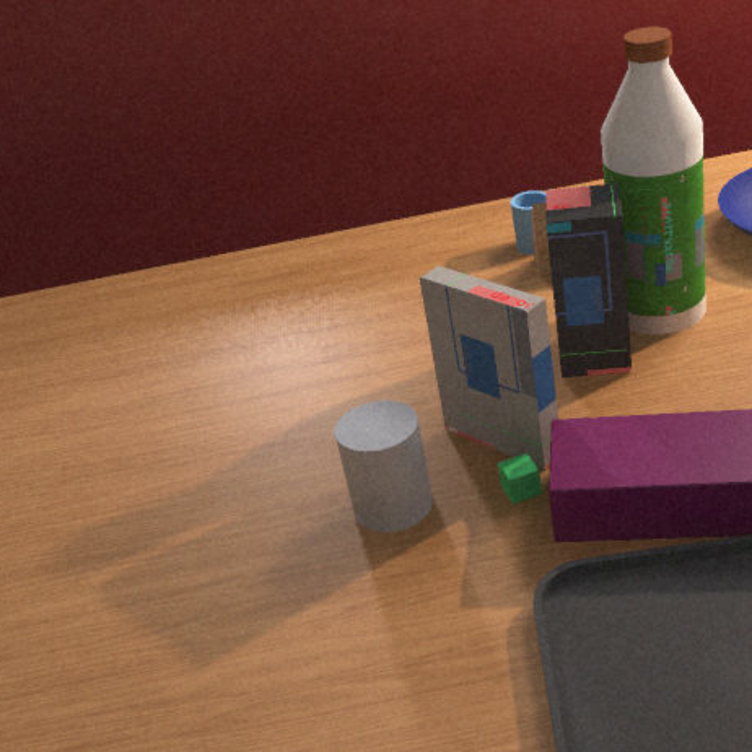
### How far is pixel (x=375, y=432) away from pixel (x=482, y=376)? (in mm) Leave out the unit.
83

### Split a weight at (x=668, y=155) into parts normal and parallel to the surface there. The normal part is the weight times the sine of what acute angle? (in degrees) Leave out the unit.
0

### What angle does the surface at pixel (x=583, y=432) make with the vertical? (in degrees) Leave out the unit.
90

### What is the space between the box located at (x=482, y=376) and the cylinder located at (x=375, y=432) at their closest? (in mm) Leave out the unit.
51

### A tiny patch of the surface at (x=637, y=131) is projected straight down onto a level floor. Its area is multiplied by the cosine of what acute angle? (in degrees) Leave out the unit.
63

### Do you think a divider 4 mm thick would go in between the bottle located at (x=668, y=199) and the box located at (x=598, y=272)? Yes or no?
yes

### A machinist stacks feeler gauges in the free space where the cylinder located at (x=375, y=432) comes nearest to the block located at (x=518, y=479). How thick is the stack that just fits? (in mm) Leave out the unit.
43

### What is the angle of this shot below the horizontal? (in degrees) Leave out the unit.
33

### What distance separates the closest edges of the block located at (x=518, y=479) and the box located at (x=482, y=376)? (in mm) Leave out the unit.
10

